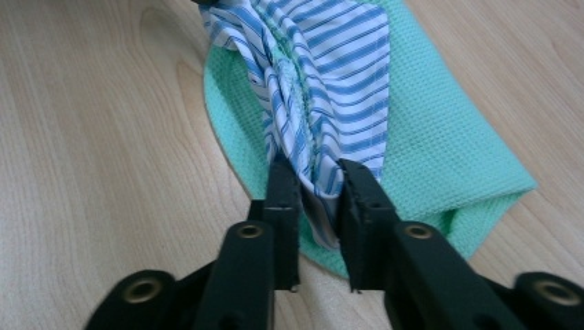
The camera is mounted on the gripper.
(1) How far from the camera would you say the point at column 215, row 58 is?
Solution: 159 mm.
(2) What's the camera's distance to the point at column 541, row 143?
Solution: 170 mm.
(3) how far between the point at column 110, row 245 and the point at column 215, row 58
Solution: 103 mm.
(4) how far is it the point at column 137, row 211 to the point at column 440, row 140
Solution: 142 mm.
